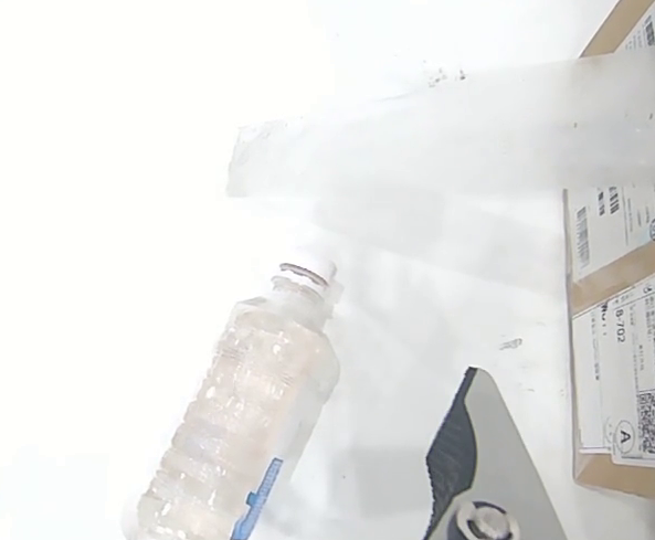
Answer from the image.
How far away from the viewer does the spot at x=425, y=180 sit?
~35.5 cm.
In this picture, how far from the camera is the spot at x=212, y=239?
~33.9 cm.
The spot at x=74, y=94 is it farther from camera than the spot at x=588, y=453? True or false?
True.
